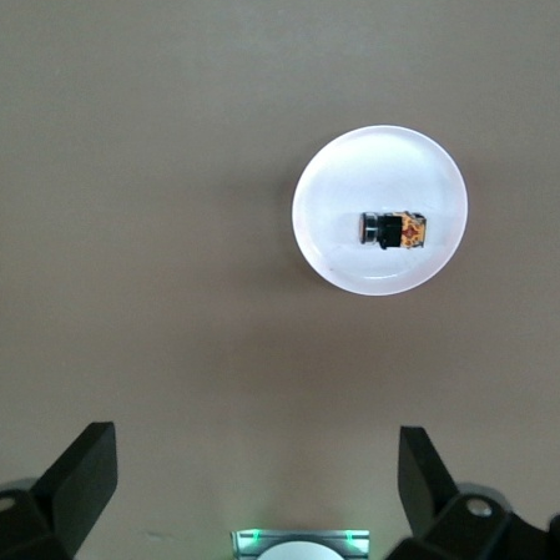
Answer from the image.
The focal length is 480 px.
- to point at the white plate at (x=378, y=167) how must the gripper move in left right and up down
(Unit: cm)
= 10.4 to the right, 11.9 up
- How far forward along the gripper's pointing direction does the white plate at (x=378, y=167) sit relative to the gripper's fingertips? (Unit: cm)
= 36.5
